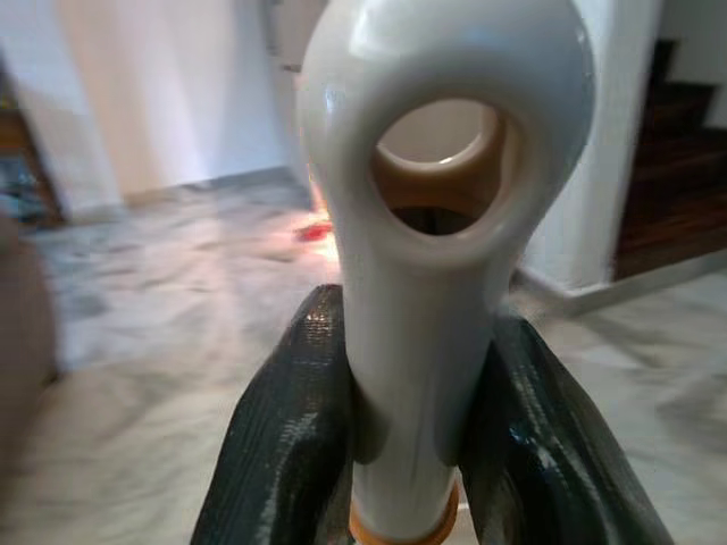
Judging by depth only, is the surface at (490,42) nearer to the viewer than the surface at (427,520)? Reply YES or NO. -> YES
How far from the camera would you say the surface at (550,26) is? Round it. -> 6 centimetres
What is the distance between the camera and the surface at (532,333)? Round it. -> 8 centimetres
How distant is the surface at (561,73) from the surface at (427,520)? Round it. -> 8 centimetres
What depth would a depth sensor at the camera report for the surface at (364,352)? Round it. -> 6 centimetres
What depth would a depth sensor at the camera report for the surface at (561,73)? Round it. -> 6 centimetres
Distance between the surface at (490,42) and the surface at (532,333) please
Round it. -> 4 centimetres
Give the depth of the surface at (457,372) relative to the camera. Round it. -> 6 centimetres
